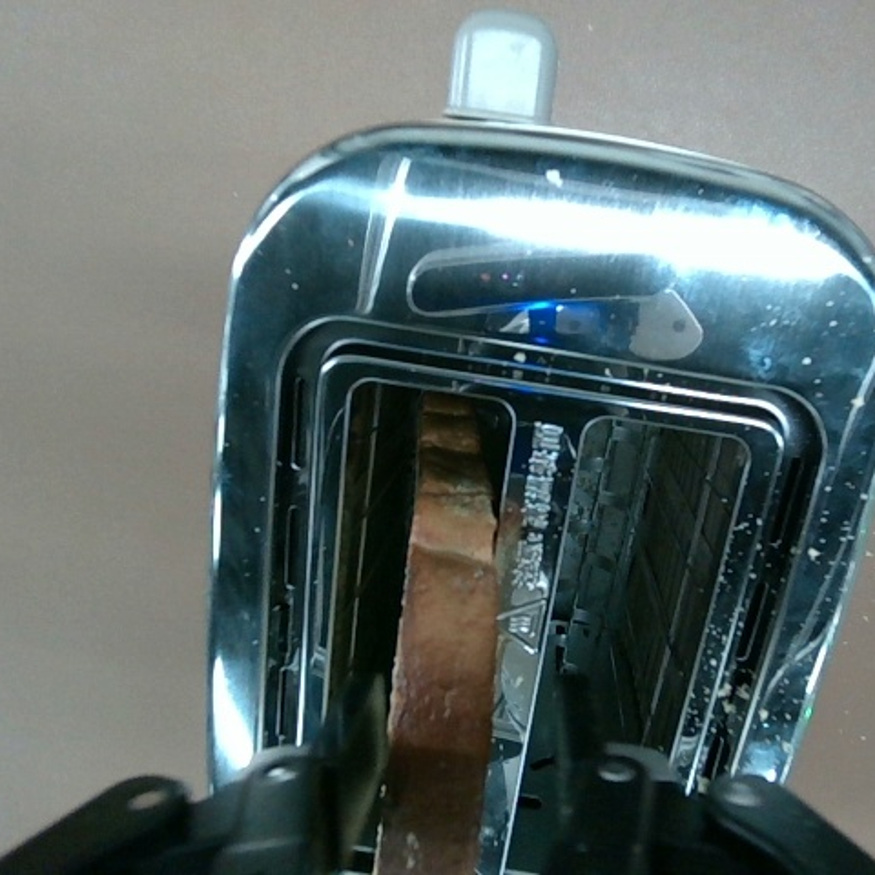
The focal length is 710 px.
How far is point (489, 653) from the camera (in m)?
0.13
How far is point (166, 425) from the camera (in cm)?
35.0
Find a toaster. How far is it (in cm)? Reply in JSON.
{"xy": [660, 323], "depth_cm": 14.3}
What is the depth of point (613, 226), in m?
0.14
